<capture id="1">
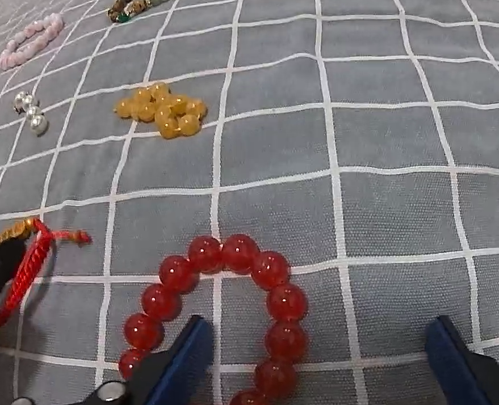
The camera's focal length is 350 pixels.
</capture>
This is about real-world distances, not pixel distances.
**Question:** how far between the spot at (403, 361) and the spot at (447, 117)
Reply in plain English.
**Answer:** ~10.8cm

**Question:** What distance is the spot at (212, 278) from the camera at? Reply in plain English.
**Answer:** Roughly 12.8cm from the viewpoint.

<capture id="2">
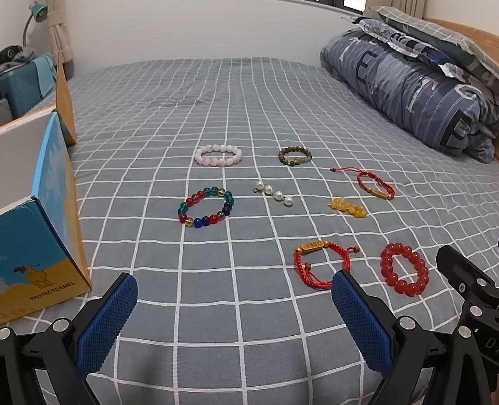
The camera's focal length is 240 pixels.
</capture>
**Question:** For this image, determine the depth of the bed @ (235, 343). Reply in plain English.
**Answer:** Around 15.8cm.

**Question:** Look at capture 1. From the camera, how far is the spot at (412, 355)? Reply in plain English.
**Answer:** It's 9.8cm away.

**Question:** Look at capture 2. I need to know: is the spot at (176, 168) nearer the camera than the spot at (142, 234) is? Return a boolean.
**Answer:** false

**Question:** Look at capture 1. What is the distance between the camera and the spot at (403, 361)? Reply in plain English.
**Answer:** Approximately 9.8cm.

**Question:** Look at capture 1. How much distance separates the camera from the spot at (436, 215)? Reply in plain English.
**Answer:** I'd estimate 11.9cm.

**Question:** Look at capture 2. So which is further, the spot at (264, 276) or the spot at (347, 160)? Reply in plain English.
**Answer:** I think the spot at (347, 160).

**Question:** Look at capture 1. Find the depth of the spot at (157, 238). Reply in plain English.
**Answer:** Maybe 14.0cm.

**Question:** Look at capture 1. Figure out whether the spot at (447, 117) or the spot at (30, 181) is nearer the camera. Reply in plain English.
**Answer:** The spot at (447, 117) is closer.

